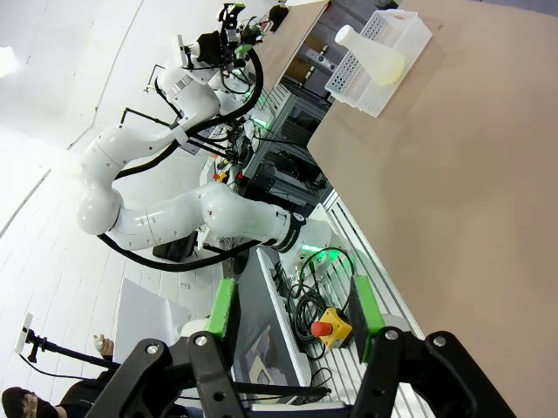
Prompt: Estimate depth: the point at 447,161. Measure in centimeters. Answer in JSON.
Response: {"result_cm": 49.4}

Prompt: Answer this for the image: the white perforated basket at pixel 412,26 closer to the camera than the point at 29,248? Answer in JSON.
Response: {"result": true}

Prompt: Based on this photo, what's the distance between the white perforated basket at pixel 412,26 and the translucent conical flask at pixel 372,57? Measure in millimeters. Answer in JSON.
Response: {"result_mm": 126}

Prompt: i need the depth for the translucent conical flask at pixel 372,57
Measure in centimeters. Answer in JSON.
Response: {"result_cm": 62.6}

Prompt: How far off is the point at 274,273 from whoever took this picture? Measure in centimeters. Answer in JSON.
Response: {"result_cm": 110.2}

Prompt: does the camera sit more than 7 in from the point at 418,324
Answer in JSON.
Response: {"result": true}

